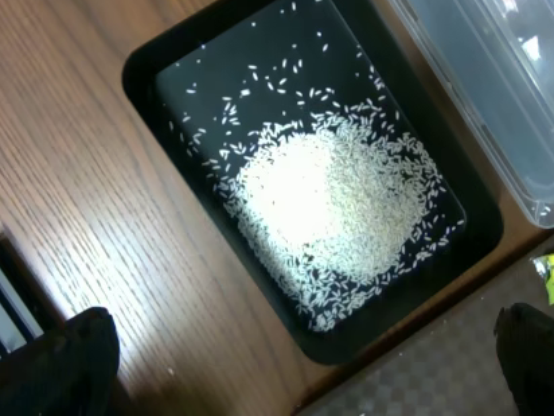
Input: Please tell me the depth of the black tray at <174, 63> as seen from the camera. Give it in cm.
Output: Somewhere near 33.7 centimetres.
Input: How big is the black tray at <174, 63> along its longest side? Give it in cm.
Output: 28.8 centimetres, roughly.
Input: 8 centimetres of clearance, enough for the black tray at <174, 63>?
Output: no
